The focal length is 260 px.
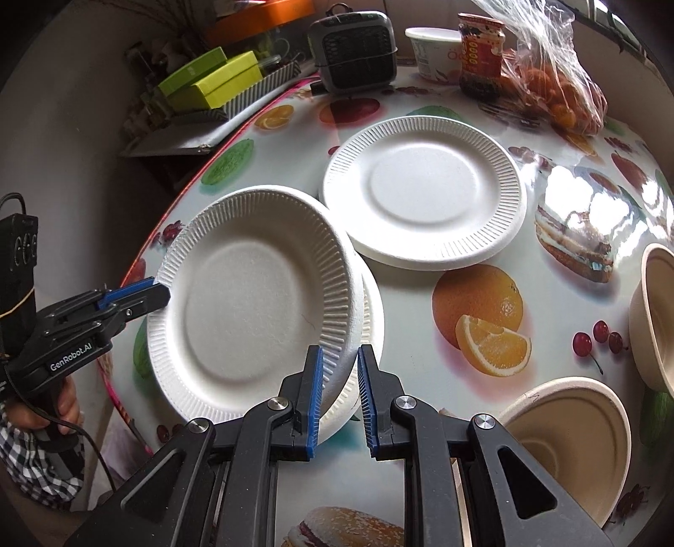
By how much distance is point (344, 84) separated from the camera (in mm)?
292

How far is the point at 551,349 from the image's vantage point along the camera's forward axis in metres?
0.12

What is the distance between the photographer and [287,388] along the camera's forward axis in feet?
0.29

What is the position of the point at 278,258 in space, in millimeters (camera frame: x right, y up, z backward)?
(-37, 18, -163)

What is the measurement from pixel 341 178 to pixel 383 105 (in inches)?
6.70

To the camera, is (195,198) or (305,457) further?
(195,198)

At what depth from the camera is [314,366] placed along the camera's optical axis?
0.328ft

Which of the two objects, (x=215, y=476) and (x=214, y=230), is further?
(x=214, y=230)

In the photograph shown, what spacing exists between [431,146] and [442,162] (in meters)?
0.03

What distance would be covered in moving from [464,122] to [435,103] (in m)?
0.06

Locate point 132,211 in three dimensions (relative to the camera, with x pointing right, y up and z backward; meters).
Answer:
(-0.848, 0.309, -0.797)

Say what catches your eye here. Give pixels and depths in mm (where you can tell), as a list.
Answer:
- white paper plate (253,312): 158 mm
- small grey heater (354,46)
- jar (480,55)
- white tub (434,51)

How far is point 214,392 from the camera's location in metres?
0.15

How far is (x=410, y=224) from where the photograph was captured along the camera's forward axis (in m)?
0.19

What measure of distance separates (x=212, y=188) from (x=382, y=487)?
34.6 centimetres

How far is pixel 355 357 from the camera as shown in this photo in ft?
0.40

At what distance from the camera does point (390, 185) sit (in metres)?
0.21

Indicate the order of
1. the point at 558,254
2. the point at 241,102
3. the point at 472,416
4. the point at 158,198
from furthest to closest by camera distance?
the point at 158,198 > the point at 241,102 > the point at 558,254 > the point at 472,416
